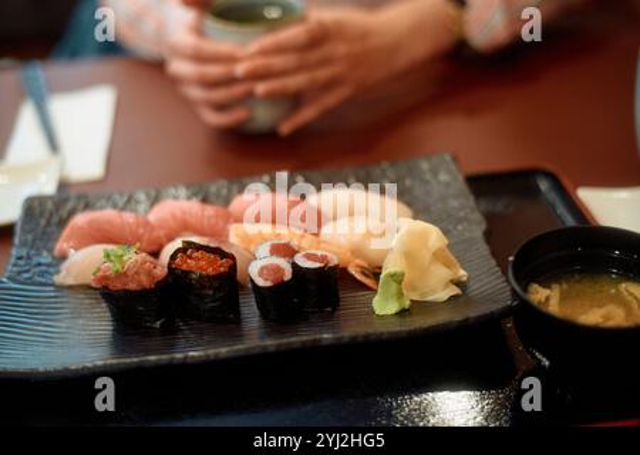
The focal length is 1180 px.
the nigiri sushi at x=300, y=245 depth estimate (mm): 691
the white fish nigiri at x=357, y=205 distance to camera (mm): 721
est. length of the white fish nigiri at x=357, y=205 (mm): 65
the tuna nigiri at x=107, y=232 camera depth (mm): 718
